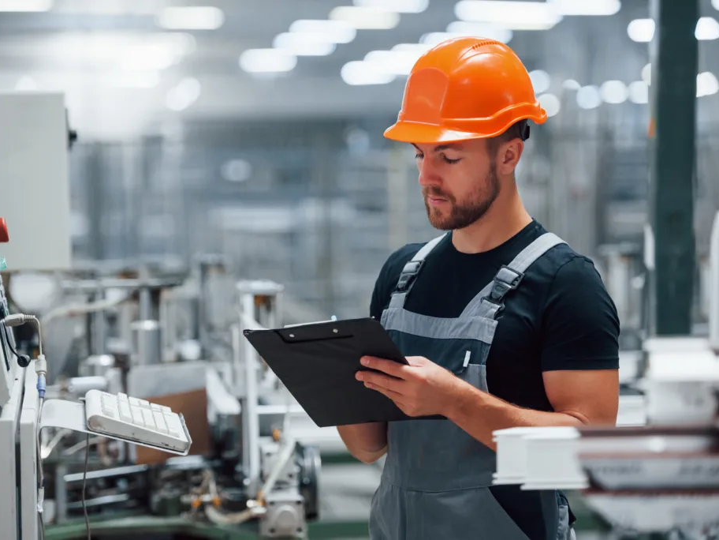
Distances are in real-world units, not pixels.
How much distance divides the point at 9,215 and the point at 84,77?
13.8 ft

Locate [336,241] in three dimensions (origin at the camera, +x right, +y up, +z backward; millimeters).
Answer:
(-181, 224, -6568)

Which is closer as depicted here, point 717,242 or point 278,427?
point 717,242

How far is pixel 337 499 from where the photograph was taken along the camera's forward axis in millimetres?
4456

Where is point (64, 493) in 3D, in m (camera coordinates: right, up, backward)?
(-1.23, -0.93, -3.49)

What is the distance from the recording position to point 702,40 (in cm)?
331

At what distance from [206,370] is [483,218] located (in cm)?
261

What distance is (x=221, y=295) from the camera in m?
5.74

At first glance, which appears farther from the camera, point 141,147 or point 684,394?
point 141,147

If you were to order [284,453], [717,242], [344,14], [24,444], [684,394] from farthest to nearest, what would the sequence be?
[344,14]
[284,453]
[717,242]
[24,444]
[684,394]

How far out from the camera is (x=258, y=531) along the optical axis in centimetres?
330

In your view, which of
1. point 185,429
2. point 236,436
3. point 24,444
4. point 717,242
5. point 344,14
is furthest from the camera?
point 344,14

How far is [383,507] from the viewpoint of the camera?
1.52 metres

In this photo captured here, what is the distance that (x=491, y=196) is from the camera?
1475 millimetres

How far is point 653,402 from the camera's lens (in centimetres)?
81

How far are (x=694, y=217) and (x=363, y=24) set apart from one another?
12.4 feet

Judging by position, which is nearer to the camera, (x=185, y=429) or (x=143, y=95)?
(x=185, y=429)

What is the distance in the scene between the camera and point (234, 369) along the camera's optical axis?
412cm

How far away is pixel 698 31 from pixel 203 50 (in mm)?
4116

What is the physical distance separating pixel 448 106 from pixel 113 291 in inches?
180

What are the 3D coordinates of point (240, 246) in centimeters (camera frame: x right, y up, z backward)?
(-93, 18, -656)

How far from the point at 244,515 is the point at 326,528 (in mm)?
551

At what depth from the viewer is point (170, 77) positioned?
6427 mm
